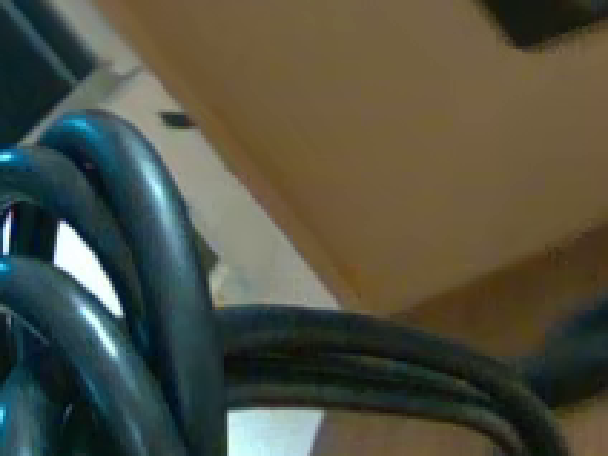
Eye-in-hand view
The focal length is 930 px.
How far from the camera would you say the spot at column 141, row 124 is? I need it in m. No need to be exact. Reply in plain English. From the lens, the spot at column 141, row 124 is about 0.90 m away.
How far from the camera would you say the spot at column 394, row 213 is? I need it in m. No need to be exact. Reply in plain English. From the lens, the spot at column 394, row 213 is about 0.99 m away.
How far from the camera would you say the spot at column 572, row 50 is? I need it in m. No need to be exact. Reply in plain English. From the lens, the spot at column 572, row 50 is about 0.85 m away.
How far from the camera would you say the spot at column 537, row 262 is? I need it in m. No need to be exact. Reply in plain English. From the lens, the spot at column 537, row 262 is about 0.94 m away.
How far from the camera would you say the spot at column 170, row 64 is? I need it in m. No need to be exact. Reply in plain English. From the lens, the spot at column 170, row 64 is about 0.96 m away.
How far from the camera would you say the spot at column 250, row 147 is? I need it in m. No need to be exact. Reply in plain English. From the lens, the spot at column 250, row 147 is about 0.99 m away.
